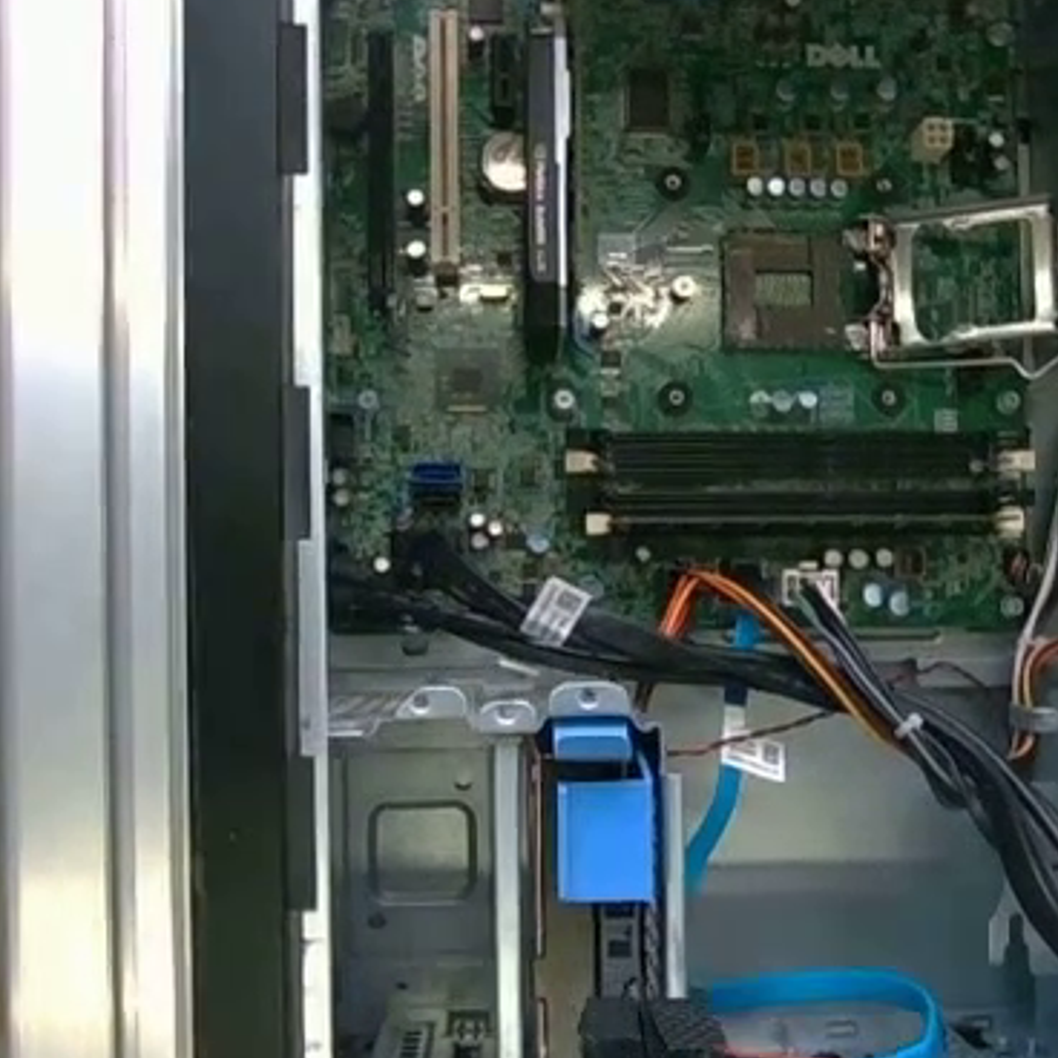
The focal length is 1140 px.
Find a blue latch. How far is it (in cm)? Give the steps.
Position in the image: (605, 777)
Endpoints: (600, 720), (611, 901)
Span in pixels = √((611 - 600)² + (901 - 720)²) = 181 px
Real span ≈ 4.0 cm
Depth = focal length · real span / span in pixels = 1140 · 4.0 / 181 = 25.2 cm
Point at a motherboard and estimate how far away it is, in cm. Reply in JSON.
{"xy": [636, 150], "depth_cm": 39.4}
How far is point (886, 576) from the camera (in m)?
0.396
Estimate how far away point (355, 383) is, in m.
0.385
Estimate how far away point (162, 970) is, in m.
0.396
